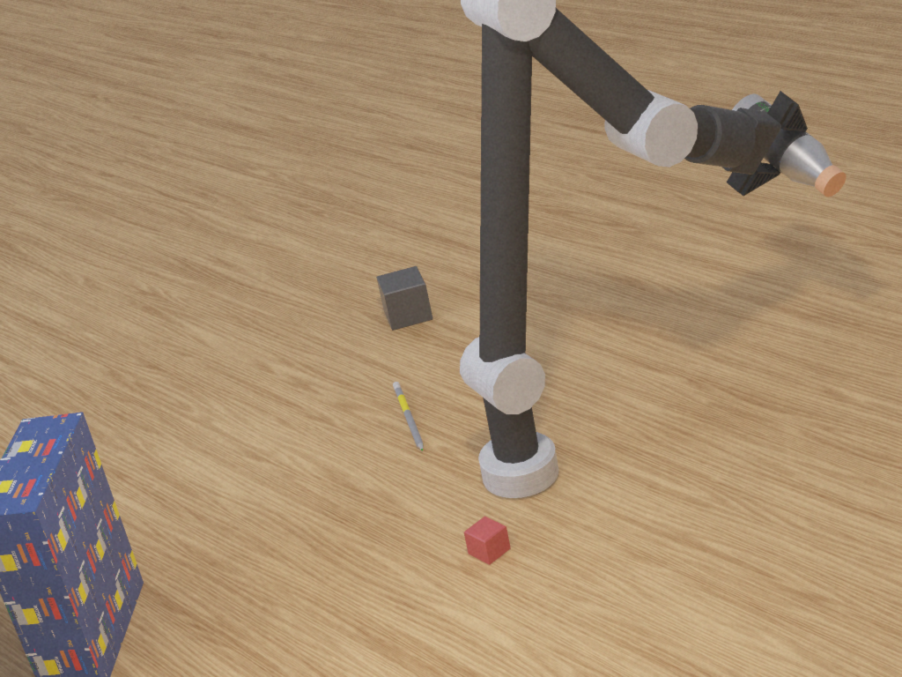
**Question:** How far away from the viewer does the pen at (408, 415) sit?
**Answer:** ~1.69 metres

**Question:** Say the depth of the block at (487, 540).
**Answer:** ~1.44 metres

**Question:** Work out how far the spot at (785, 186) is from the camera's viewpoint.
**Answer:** ~2.03 metres

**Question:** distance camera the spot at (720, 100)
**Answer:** ~2.32 metres

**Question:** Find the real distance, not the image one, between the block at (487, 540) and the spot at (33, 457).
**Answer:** ~0.43 metres

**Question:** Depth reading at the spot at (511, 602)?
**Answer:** ~1.40 metres

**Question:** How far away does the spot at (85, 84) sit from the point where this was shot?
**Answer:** ~2.91 metres

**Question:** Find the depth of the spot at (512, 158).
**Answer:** ~1.39 metres

